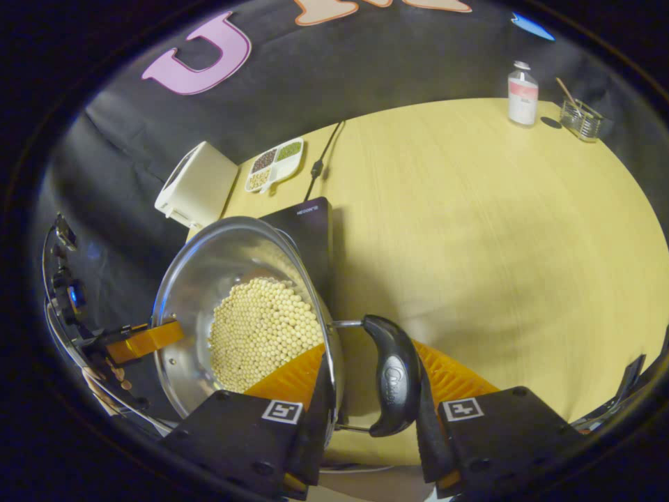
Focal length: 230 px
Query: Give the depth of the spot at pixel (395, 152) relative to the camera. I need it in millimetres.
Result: 311mm.
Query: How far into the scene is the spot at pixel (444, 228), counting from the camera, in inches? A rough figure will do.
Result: 9in.
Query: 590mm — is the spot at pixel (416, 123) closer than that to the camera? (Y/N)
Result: Y.
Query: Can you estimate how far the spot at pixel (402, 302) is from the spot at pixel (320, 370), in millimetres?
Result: 140mm.
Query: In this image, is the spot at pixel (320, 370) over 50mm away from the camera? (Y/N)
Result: Y.
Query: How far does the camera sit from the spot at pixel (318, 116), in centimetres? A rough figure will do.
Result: 42cm.
